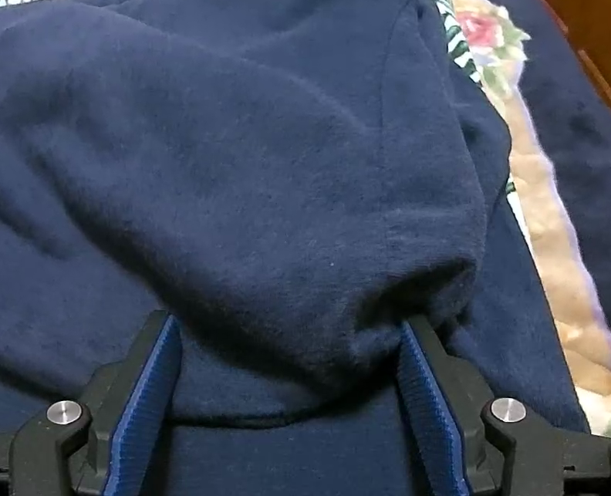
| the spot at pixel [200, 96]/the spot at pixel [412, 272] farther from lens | the spot at pixel [200, 96] |
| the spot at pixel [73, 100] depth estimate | 144 millimetres |
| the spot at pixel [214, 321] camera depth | 119 millimetres |
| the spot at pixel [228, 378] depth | 118 millimetres |
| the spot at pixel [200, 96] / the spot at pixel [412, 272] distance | 83 millimetres |
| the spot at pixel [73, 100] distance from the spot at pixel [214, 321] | 92 millimetres |
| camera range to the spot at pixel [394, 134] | 135 millimetres |
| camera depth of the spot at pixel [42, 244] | 137 millimetres |
